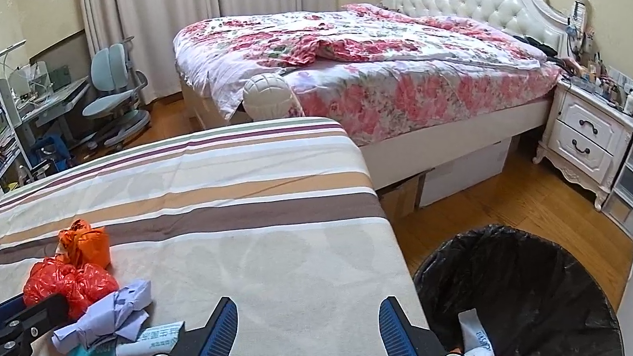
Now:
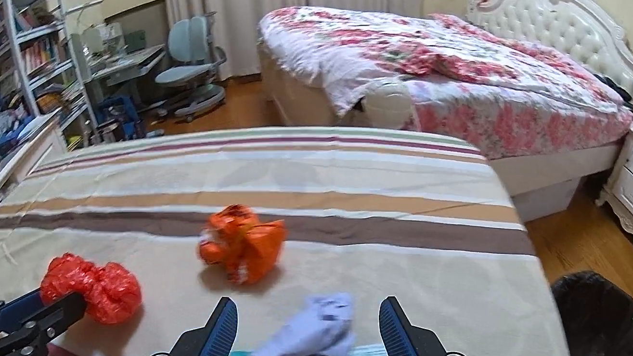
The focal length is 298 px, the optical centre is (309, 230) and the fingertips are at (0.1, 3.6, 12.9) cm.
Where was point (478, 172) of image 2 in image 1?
[325, 145]
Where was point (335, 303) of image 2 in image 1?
[128, 289]
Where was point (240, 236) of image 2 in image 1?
[75, 244]
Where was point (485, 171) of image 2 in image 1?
[337, 142]
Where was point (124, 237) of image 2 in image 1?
[21, 264]
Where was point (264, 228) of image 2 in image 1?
[89, 235]
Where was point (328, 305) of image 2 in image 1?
[123, 291]
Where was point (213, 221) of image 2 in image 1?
[59, 236]
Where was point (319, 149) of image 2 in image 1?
[171, 157]
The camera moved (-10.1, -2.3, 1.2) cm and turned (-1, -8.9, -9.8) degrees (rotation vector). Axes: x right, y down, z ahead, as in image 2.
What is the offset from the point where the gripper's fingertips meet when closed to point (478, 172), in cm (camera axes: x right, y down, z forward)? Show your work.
Match in image 1: (325, 145)
Lens distortion: too large to triangulate
Estimated depth ≈ 27.8 cm
Right of the camera ≈ 18.1 cm
Down from the camera ≈ -6.2 cm
Offset = (right, down, depth) − fingertips = (18.1, -6.2, 27.8) − (0.1, 3.6, 12.9) = (18.0, -9.8, 14.9) cm
If I closed now, would that point be between the fingertips? no
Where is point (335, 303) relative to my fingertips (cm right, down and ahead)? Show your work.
Match in image 1: (128, 289)
Lens distortion: too large to triangulate
Estimated depth ≈ 15.4 cm
Right of the camera = (x − centre x) × depth ÷ focal length = (335 − 309) × 15.4 ÷ 298 = 1.3 cm
Down from the camera = (y − centre y) × depth ÷ focal length = (303 − 230) × 15.4 ÷ 298 = 3.8 cm
Offset = (right, down, depth) − fingertips = (1.3, 3.8, 15.4) − (0.1, 3.6, 12.9) = (1.2, 0.2, 2.5) cm
If I closed now, would that point be between the fingertips? no
